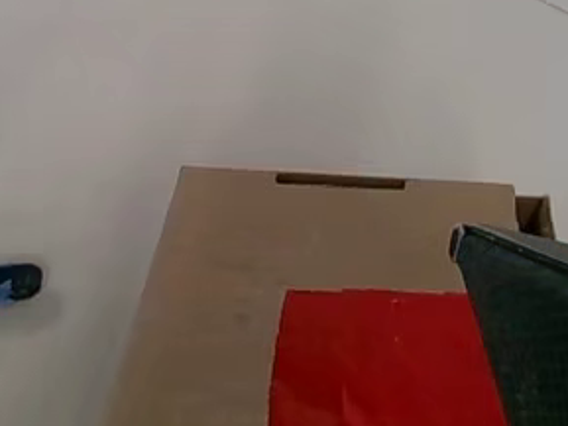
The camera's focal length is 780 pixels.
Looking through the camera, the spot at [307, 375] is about 0.170 m away.
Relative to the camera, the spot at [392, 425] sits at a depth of 0.161 m.
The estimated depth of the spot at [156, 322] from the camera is 0.182 m.
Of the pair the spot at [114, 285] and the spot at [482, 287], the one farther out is the spot at [114, 285].
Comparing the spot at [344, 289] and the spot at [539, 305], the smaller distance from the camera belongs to the spot at [539, 305].
